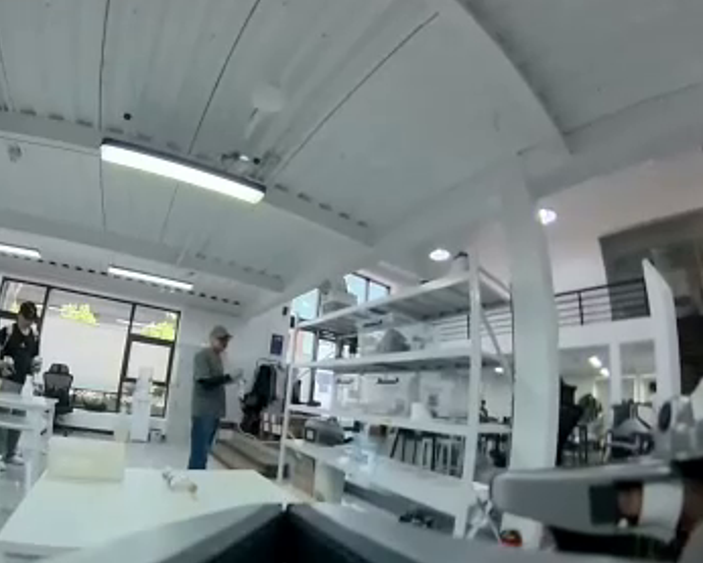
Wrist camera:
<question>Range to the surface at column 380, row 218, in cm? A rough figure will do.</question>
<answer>Somewhere near 321 cm.</answer>
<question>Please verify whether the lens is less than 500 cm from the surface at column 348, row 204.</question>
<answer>yes</answer>
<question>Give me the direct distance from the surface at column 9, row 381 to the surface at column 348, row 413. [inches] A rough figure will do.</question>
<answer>~121 in</answer>
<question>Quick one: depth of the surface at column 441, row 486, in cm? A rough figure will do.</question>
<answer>The surface at column 441, row 486 sits about 167 cm away.</answer>
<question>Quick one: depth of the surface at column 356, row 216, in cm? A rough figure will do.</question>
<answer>319 cm.</answer>
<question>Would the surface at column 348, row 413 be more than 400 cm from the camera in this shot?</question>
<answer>no</answer>
